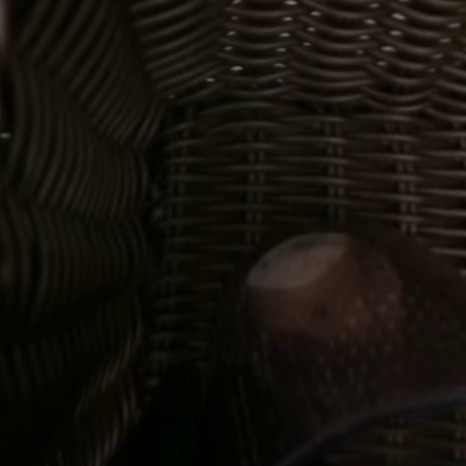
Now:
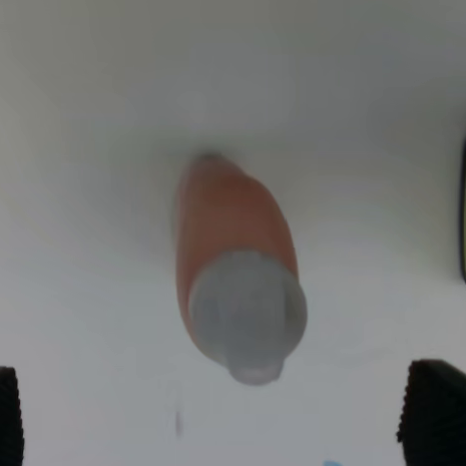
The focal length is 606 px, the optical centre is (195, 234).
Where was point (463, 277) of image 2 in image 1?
out of view
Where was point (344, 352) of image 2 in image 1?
out of view
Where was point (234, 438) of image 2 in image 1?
out of view
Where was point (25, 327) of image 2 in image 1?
out of view
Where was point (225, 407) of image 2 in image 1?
out of view
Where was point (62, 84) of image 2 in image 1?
out of view
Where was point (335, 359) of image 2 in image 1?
out of view
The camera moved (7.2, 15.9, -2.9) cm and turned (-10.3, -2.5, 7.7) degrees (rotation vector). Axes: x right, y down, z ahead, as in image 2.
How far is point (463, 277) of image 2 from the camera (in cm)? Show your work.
Match in image 1: out of view, so can't triangulate
Depth ≈ 25.0 cm
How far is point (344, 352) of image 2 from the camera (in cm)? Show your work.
Match in image 1: out of view, so can't triangulate
Depth ≈ 25.5 cm
